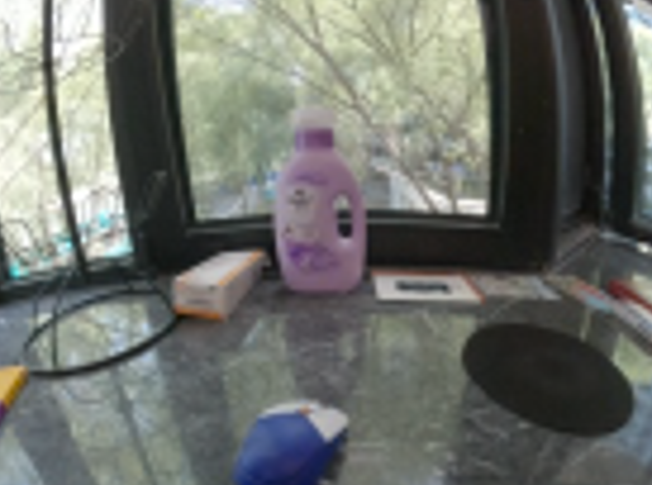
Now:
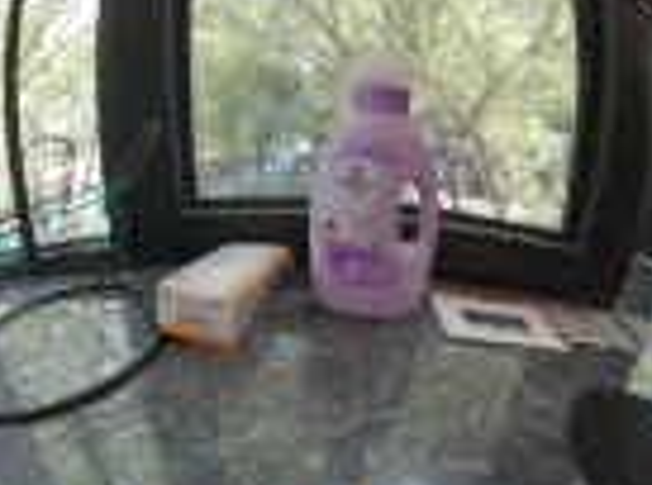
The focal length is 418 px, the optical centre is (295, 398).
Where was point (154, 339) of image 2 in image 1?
[172, 318]
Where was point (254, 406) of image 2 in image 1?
[239, 348]
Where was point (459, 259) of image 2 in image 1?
[397, 246]
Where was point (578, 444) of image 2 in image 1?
[469, 357]
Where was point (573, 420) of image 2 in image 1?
[468, 344]
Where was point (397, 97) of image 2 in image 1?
[323, 136]
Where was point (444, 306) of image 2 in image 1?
[382, 281]
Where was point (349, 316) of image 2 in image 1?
[309, 294]
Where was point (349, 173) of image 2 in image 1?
[295, 194]
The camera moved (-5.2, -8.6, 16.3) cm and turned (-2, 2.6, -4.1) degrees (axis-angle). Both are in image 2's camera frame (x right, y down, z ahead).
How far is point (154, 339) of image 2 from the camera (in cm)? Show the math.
Same point in image 1: (172, 318)
Lens distortion: too large to triangulate
Depth by eye ≈ 37.2 cm
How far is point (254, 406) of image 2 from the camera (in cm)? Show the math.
Same point in image 1: (239, 348)
Lens distortion: small
With the camera's turn undone = (239, 348) rotated by (2, -2.6, 4.1) degrees = (224, 328)
Disparity in y = 328 - 406 = -78 px
Pixels from centre = 328 - 398 = -70 px
Depth = (focal length × move down - pixels from centre × move ahead) / disparity = (418 × (-8.6) - (-70) × 16.3) / (-78) = (-3594.8 - (-1141)) / (-78) = -2453.8 / (-78) = 31.5 cm
